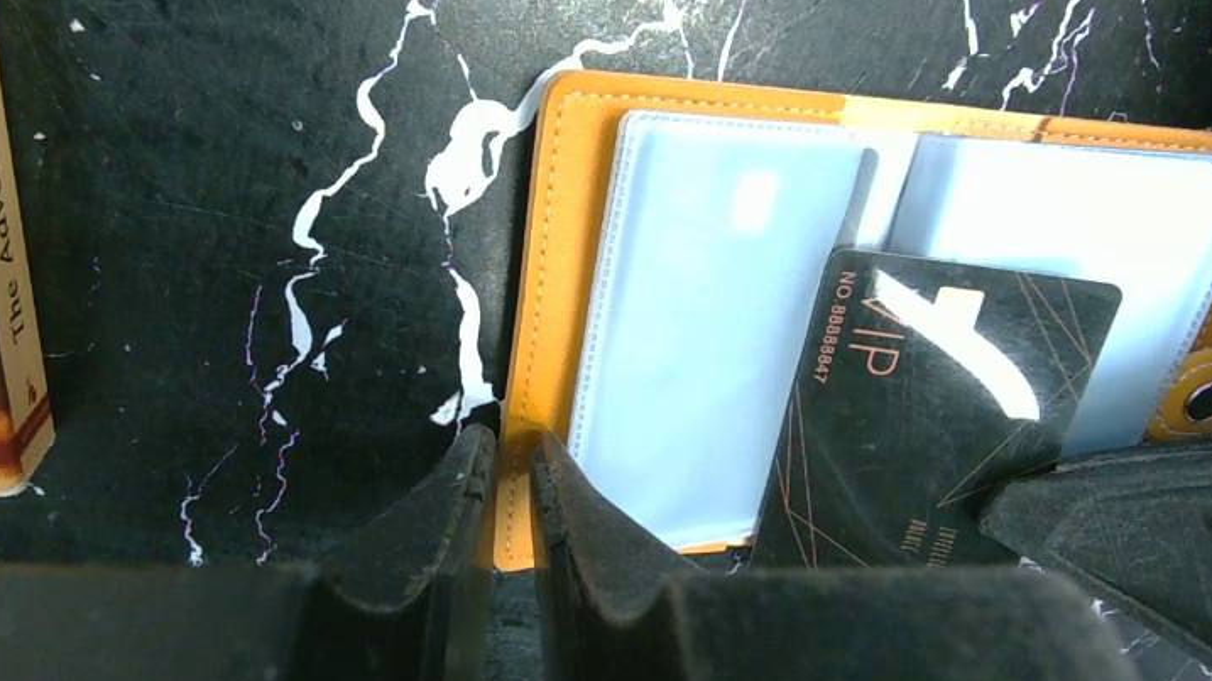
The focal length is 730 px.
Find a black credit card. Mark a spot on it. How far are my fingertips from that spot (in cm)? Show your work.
Where the fingertips would meet: pixel (509, 446), depth ≈ 14.9 cm
Black credit card: pixel (949, 347), depth ≈ 14.7 cm
Forward = object depth - fingertip depth = 14.7 - 14.9 = -0.2 cm
Right of the fingertips ≈ 8.9 cm
Down from the fingertips ≈ -2.0 cm
Distance = √(forward² + right² + down²) = √((-0.2)² + 8.9² + (-2.0)²) = 9.1 cm
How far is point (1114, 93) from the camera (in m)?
0.149
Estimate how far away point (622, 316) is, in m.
0.139
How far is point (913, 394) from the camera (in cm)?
15.1
